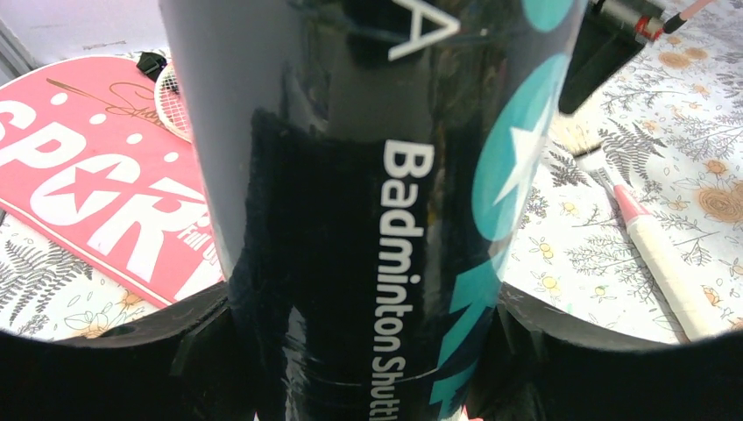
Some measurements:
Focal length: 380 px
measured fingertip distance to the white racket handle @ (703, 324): 30 cm
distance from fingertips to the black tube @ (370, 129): 10 cm
